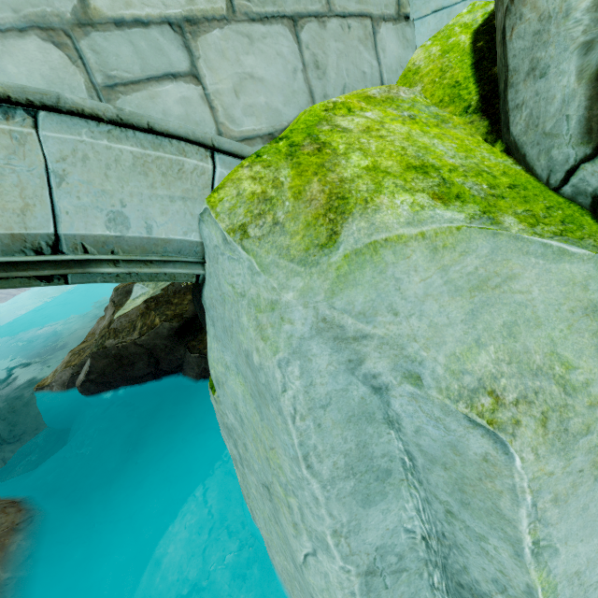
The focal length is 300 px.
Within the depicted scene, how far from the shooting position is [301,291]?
4.44ft

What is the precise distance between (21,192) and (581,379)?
8.40ft

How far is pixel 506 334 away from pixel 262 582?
4.46m

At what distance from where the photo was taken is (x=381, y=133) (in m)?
1.74

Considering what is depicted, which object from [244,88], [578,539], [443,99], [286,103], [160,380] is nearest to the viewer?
[578,539]

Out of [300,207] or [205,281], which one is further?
[205,281]

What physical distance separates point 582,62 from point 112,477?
7.75 m

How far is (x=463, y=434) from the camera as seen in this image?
128 centimetres

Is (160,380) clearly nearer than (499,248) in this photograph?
No

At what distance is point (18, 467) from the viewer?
30.2 ft

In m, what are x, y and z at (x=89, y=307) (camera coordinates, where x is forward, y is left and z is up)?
(34.44, 24.16, -1.02)

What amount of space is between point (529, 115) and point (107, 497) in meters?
7.33

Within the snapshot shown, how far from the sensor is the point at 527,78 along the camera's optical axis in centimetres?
146

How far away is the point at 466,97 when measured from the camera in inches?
85.5

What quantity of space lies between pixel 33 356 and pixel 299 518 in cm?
3549

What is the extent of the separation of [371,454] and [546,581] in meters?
0.80

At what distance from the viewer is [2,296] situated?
115ft

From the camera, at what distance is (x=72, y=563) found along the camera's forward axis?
4.30 meters

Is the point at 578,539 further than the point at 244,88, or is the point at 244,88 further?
the point at 244,88

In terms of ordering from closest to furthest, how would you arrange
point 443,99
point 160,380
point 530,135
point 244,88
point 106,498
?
point 530,135, point 244,88, point 443,99, point 106,498, point 160,380

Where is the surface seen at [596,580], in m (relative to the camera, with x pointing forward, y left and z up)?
(1.29, -1.28, -1.21)

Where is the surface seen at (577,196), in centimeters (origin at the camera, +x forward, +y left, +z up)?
(140, -131, 48)

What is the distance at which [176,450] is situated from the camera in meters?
5.78
